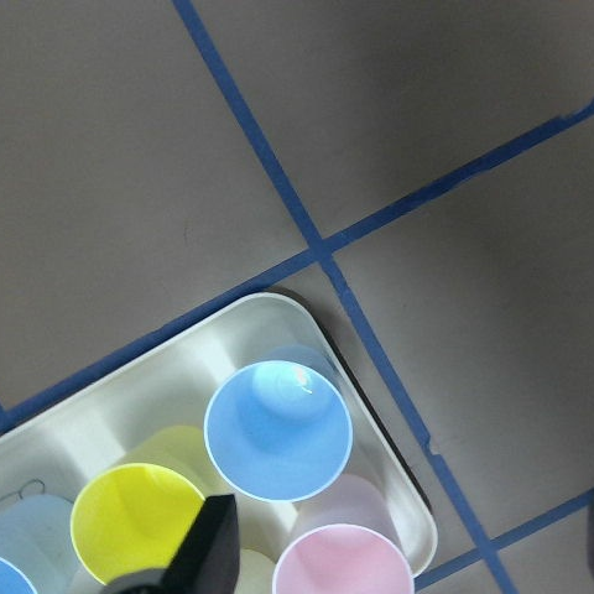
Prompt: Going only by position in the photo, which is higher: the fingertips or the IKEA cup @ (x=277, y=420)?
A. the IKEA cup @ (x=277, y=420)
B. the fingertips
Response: A

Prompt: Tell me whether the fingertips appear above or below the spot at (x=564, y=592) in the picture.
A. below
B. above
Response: B

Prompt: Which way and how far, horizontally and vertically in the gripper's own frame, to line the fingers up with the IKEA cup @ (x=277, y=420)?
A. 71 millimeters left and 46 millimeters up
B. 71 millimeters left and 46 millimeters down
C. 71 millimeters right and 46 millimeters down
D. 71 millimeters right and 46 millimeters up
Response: B

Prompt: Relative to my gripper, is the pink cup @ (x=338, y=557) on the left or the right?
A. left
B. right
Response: A

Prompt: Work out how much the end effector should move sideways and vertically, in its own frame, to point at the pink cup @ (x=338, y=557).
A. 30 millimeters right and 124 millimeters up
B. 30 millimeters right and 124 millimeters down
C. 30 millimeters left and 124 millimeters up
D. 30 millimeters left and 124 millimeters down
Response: D

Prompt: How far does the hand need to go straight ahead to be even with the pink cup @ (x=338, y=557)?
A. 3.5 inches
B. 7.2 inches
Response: B

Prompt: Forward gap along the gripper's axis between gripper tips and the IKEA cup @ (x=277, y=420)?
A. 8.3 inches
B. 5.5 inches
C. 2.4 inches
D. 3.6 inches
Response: A

